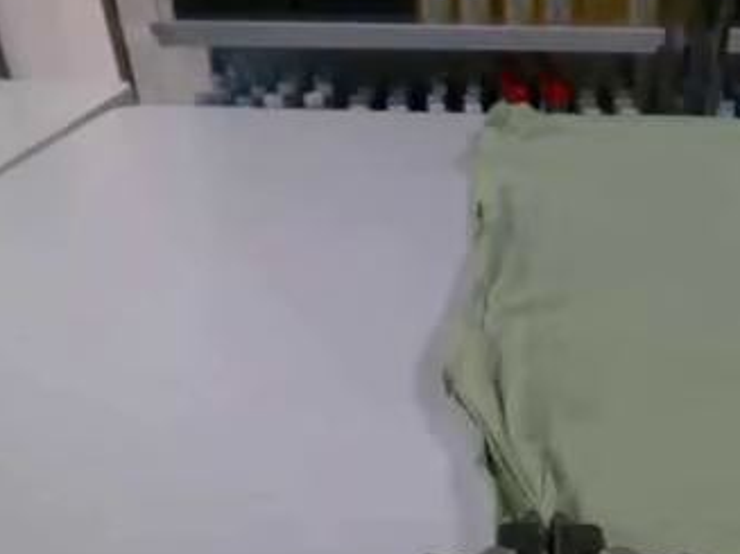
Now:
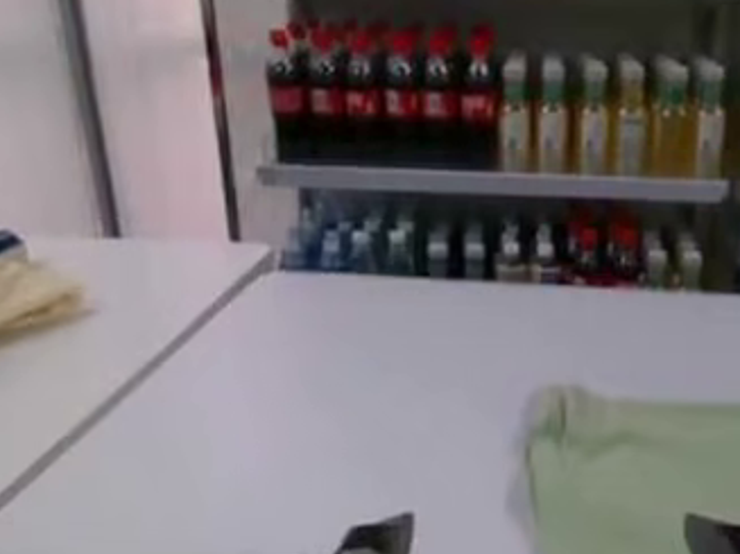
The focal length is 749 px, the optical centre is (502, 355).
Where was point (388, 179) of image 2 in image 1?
[297, 34]
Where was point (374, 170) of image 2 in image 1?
[280, 23]
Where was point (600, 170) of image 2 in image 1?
[528, 19]
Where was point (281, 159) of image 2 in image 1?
[178, 14]
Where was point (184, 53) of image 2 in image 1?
out of view
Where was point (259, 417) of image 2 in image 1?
[69, 243]
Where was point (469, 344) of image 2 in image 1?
[332, 169]
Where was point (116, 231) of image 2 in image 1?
hidden
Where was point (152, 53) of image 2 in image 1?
out of view
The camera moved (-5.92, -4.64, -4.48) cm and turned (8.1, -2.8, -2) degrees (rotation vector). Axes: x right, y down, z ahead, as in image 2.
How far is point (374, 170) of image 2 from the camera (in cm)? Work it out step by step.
Same point in image 1: (280, 23)
Lens distortion: small
Corrected for the turn = (280, 23) rotated by (-8.1, 2.8, 2) degrees = (338, 140)
Shift in x = 338 - 374 = -36 px
Pixels from centre = 338 - 502 = -164 px
Depth = (focal length * move right - pixels from centre * move ahead) / shift = (749 * (-5.92) - (-164) * (-4.48)) / (-36) = (-4434.08 - 734.72) / (-36) = -5168.8 / (-36) = 143.6 cm
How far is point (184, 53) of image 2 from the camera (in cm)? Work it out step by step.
Same point in image 1: out of view, so can't triangulate
Depth by eye: about 208.3 cm
